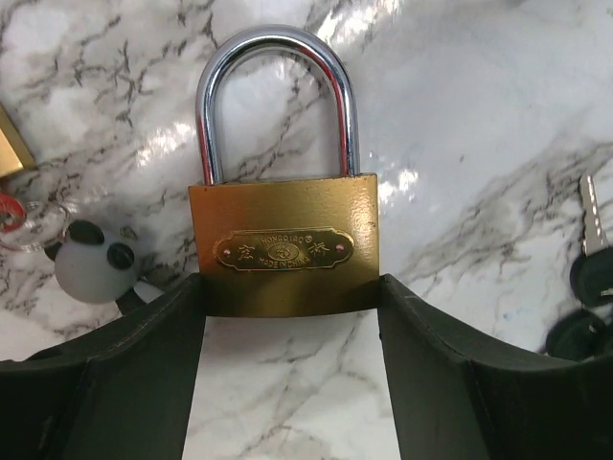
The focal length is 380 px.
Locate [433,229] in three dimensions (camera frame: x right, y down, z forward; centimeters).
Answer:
(5.2, -0.2, 15.8)

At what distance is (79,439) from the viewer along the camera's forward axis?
0.213 ft

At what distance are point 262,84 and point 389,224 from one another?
7.3 cm

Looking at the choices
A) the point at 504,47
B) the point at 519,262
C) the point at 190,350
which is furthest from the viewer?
the point at 519,262

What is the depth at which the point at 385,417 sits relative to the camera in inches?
7.35

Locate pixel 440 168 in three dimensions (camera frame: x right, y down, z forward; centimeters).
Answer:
(5.3, -2.7, 15.0)

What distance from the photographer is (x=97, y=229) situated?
0.124 m

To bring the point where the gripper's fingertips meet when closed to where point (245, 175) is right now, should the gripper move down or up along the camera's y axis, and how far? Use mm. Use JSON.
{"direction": "up", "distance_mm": 41}

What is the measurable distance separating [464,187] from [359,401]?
11.1 centimetres

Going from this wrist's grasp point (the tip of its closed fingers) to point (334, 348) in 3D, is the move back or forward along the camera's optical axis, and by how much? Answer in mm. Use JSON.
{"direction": "forward", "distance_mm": 21}

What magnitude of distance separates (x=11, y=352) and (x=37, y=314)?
2.1 cm

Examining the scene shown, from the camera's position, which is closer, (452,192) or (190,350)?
(190,350)

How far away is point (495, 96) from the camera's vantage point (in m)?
0.144

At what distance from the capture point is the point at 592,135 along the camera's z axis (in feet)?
0.503

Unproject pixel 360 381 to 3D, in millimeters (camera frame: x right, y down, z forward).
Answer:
(25, 70, 178)

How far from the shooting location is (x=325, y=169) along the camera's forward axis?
145mm

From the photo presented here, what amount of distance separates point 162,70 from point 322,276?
91 mm

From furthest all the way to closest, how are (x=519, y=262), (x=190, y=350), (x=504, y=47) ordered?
(x=519, y=262) > (x=504, y=47) > (x=190, y=350)

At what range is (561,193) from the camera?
0.524 ft

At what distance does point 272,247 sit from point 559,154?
125 millimetres

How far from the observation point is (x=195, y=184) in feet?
0.438

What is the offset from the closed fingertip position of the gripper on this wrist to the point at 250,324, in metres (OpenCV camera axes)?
(-0.019, 0.020, 0.013)

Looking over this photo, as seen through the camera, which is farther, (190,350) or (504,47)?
(504,47)

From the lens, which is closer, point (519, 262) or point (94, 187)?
point (94, 187)

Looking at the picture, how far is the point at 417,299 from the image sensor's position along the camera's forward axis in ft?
0.365

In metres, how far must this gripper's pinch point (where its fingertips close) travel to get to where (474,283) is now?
0.083

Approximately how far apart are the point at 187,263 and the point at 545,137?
0.154 meters
